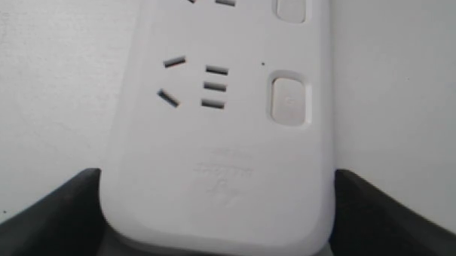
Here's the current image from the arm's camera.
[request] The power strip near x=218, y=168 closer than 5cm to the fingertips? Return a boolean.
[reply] True
